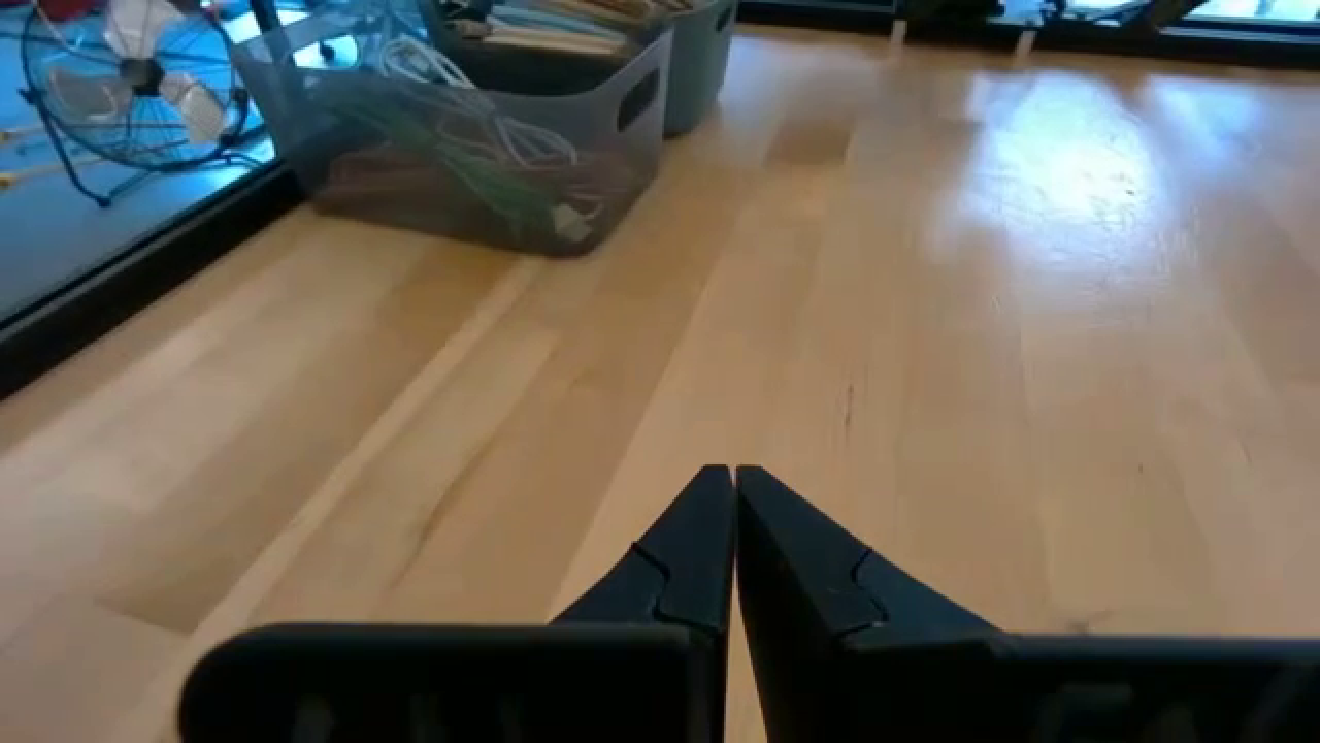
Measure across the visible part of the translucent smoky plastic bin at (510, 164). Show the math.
Physical size ≈ 20.4 cm
Edge pixels: (264, 117), (661, 143)
Size in pixels = √((661 − 264)² + (143 − 117)²) = 398 px
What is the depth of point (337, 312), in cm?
29.9
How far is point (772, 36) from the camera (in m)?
0.609
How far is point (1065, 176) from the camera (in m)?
0.399
